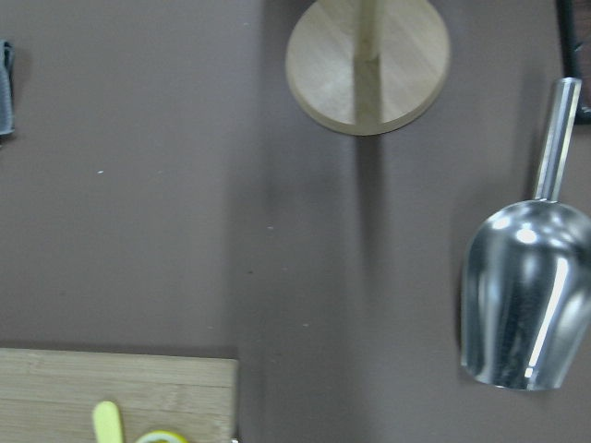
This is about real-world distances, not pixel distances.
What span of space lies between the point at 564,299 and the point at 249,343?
25.2 cm

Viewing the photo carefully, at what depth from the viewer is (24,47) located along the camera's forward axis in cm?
46.1

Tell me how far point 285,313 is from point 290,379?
0.182ft

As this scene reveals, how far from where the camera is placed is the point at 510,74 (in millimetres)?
382

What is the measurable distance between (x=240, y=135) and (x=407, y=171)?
16.0cm

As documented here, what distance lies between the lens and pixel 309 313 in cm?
37.1

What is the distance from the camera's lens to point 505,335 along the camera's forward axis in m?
0.324

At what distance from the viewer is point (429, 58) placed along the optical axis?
1.253 feet

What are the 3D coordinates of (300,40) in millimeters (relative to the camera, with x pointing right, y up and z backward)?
(4, 170, -403)

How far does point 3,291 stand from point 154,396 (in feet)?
0.635

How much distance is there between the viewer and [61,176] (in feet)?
1.406

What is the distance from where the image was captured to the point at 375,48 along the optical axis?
378 mm

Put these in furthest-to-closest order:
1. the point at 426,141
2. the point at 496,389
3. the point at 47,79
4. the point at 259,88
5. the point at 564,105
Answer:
the point at 47,79, the point at 259,88, the point at 426,141, the point at 496,389, the point at 564,105

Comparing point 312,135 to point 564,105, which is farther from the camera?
point 312,135

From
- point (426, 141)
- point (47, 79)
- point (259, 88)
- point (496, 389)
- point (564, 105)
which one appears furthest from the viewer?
point (47, 79)

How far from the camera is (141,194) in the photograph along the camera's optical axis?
41.3 centimetres

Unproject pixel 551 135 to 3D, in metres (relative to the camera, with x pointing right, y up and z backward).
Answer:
(0.189, 0.063, -0.316)

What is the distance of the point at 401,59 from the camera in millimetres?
385

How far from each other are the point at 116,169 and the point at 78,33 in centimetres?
16.2

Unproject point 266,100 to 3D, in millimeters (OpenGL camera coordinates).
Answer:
(-29, 116, -411)

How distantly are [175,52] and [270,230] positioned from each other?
0.688ft

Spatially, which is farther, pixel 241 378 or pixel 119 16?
pixel 119 16

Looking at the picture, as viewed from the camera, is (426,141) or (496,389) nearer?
(496,389)
